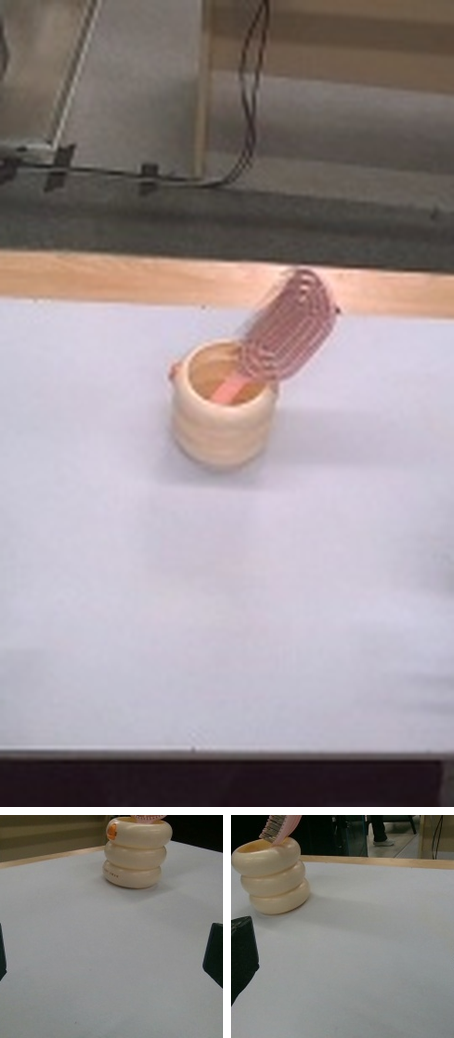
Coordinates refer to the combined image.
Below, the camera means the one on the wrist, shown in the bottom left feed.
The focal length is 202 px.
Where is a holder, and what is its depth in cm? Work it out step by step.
Pixel: (137, 853)
Endpoints: (104, 849), (165, 855)
Apparent span = √((165 - 104)² + (855 - 849)²) = 61 px
Real span ≈ 9.7 cm
Depth = focal length × real span / apparent span = 202 × 9.7 / 61 = 32.1 cm
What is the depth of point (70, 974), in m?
0.184
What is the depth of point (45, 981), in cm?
17.7
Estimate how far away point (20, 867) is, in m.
0.409
